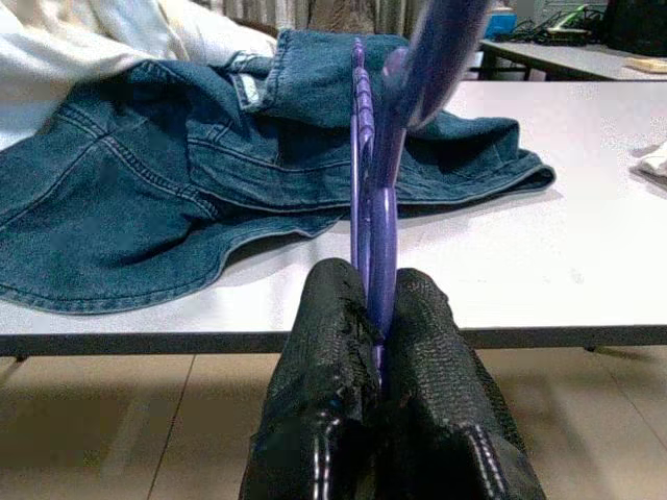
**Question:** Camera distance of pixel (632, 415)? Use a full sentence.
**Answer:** Pixel (632, 415) lies at roughly 97.3 cm from the camera.

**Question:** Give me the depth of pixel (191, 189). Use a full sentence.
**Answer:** In camera coordinates, pixel (191, 189) has a depth of 28.5 cm.

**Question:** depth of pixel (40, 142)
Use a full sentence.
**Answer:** From the lens, pixel (40, 142) is about 27.6 cm away.

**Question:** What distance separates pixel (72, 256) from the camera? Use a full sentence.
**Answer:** Pixel (72, 256) appears at a camera distance of 23.4 cm.

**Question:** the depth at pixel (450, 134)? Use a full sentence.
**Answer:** Pixel (450, 134) is at a depth of 34.5 cm.

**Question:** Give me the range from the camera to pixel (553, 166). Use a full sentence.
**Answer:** Measured from the camera, pixel (553, 166) is 42.1 cm away.

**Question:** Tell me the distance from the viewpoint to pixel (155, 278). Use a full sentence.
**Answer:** Pixel (155, 278) sits 24.2 cm from the camera.

